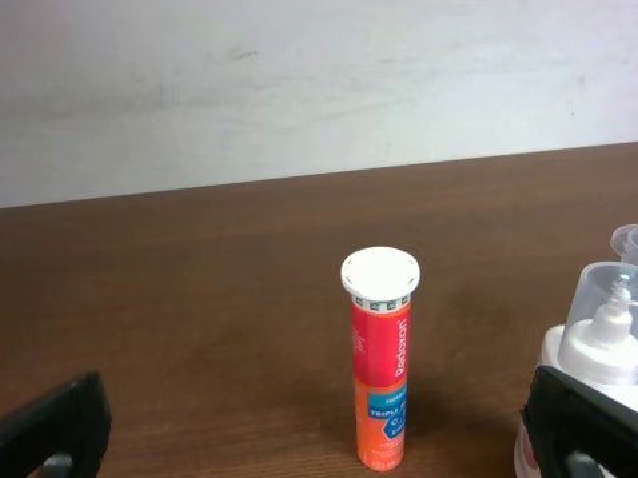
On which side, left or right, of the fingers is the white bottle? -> Right
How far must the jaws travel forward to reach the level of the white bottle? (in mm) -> Roughly 76 mm
